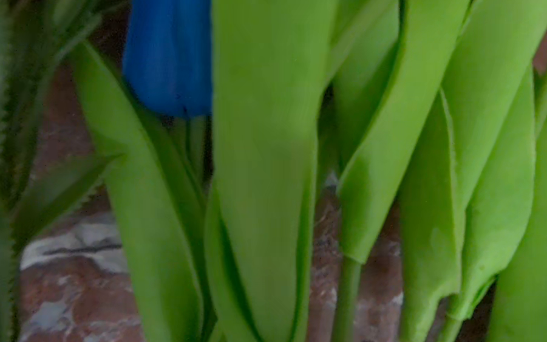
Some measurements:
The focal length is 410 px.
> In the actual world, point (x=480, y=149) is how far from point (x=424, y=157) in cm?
1.4 cm
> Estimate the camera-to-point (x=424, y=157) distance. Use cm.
10.0 cm
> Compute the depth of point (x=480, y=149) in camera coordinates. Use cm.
9.8 cm
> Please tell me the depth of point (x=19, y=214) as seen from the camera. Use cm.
8.5 cm
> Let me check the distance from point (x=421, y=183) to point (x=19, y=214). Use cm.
8.9 cm
